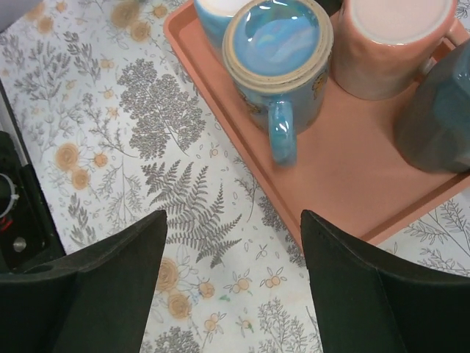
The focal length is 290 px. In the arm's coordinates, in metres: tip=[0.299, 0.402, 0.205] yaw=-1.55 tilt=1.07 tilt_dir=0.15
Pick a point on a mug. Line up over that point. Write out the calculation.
Mug: at (277, 42)
Where the gripper would land: (273, 225)
Offset right in the image ≈ 0.023 m
Offset up in the image ≈ 0.130 m
Image right, in the arm's axes = (cos(yaw), sin(yaw)) = (cos(-1.55), sin(-1.55)) = (0.021, -1.000)
Image up, in the arm's axes = (-sin(yaw), cos(yaw)) = (1.000, 0.021)
Move = offset right · image right + offset up · image up = 0.023 · (0.021, -1.000) + 0.130 · (1.000, 0.021) = (0.130, -0.020) m
Goal = tip + move = (0.299, 0.402) + (0.130, -0.020) = (0.429, 0.382) m
Length of the move = √(0.130² + (-0.020)²) = 0.132 m
Already lined up (within 0.02 m)? 0.132 ≥ 0.02, so no
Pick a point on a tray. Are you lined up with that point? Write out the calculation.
Tray: at (361, 187)
Where the gripper would land: (273, 225)
Offset right in the image ≈ 0.093 m
Offset up in the image ≈ 0.038 m
Image right, in the arm's axes = (cos(yaw), sin(yaw)) = (cos(-1.55), sin(-1.55)) = (0.021, -1.000)
Image up, in the arm's axes = (-sin(yaw), cos(yaw)) = (1.000, 0.021)
Move = offset right · image right + offset up · image up = 0.093 · (0.021, -1.000) + 0.038 · (1.000, 0.021) = (0.040, -0.092) m
Goal = tip + move = (0.299, 0.402) + (0.040, -0.092) = (0.339, 0.310) m
Length of the move = √(0.040² + (-0.092)²) = 0.100 m
Lined up (within 0.02 m)? 0.100 ≥ 0.02, so no
